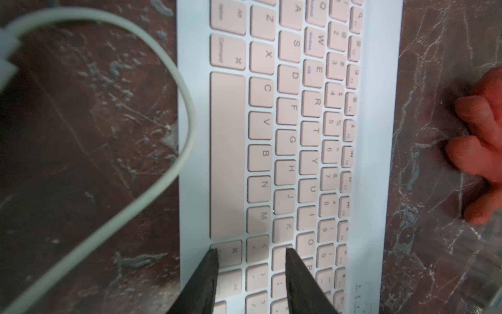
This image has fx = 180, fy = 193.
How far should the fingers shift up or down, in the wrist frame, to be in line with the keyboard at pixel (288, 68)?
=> up by 85 mm
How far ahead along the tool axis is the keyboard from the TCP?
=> 52 mm
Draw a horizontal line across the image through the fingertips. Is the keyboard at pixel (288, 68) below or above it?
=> above
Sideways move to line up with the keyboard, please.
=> right by 22 mm
